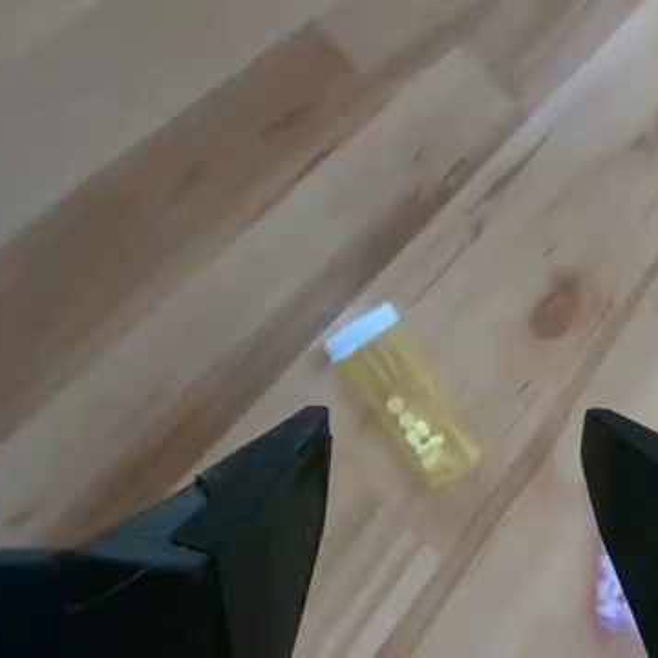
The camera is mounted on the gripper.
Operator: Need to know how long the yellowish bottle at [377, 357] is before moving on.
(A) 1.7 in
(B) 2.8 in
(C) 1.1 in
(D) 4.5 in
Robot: B
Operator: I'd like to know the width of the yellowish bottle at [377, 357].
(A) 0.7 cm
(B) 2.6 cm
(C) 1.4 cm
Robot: B
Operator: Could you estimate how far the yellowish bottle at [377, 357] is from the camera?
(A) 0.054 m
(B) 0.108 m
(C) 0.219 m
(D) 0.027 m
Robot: C
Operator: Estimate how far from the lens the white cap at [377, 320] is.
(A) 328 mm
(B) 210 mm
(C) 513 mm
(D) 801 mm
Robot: B
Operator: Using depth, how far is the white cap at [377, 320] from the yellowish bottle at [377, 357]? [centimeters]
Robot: 1.6 cm.
